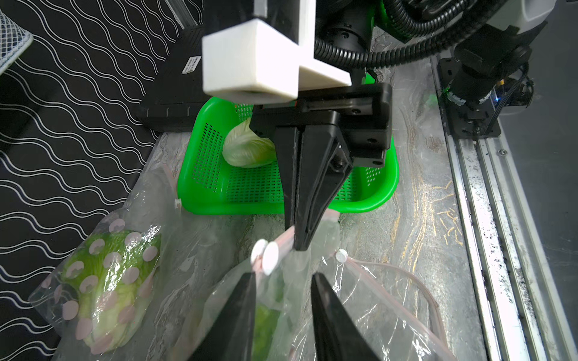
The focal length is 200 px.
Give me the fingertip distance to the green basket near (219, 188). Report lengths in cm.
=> approximately 39 cm
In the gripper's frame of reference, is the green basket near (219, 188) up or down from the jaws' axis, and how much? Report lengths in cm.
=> down 15 cm
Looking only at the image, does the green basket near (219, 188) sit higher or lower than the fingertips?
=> higher
